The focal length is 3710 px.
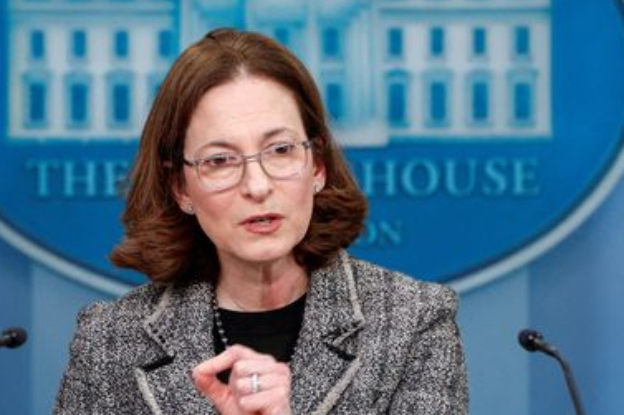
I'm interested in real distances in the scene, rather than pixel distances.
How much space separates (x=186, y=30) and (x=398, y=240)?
2.27 feet

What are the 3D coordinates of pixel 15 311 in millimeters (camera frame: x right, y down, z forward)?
(-686, 241, 8574)

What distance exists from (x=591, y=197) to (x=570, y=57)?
345 millimetres

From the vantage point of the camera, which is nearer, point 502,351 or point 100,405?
point 100,405

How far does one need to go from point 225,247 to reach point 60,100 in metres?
3.53

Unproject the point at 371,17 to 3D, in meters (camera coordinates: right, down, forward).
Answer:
(0.14, -0.44, 8.60)

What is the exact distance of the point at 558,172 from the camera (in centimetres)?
850

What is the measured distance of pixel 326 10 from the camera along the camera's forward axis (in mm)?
8572

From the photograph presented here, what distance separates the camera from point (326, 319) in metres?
5.14

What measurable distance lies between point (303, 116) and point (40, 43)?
348 centimetres

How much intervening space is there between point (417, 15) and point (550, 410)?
967 millimetres

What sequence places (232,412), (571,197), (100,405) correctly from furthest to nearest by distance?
(571,197) > (100,405) > (232,412)

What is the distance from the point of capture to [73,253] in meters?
8.52

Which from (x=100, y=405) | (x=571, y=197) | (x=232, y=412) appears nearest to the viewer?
(x=232, y=412)

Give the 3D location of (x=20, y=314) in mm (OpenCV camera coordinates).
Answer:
(-675, 249, 8582)

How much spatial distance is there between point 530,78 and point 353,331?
352 cm

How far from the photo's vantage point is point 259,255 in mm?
5046

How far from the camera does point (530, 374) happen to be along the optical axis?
8550 mm

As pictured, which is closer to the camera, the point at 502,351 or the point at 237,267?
the point at 237,267

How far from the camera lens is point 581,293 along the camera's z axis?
8.54 meters

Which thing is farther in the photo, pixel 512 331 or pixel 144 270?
pixel 512 331

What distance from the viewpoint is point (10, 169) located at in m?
8.57

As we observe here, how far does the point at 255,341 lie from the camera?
527cm
